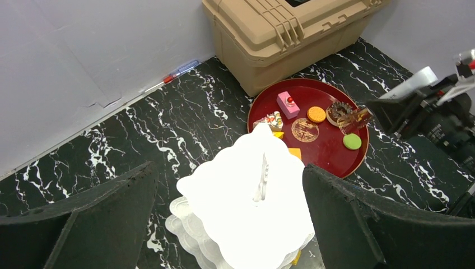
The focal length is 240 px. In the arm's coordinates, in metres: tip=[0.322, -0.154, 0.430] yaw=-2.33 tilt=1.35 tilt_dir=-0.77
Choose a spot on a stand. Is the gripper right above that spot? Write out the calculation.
Stand: at (241, 193)
Where the gripper would land: (227, 211)
Error right in the picture ≈ 0.016 m
Error up in the picture ≈ 0.022 m
Picture right, in the arm's axes = (cos(yaw), sin(yaw)) = (cos(-2.33), sin(-2.33)) = (-0.688, -0.725)
Picture up, in the arm's axes = (-sin(yaw), cos(yaw)) = (0.725, -0.688)
Move = error right × picture right + error up × picture up = 0.016 × (-0.688, -0.725) + 0.022 × (0.725, -0.688) = (0.005, -0.027) m
Goal = tip + move = (0.322, -0.154) + (0.005, -0.027) = (0.327, -0.181) m
Length of the move = √(0.005² + (-0.027)²) = 0.027 m
Lined up (within 0.02 m)? 0.027 ≥ 0.02, so no
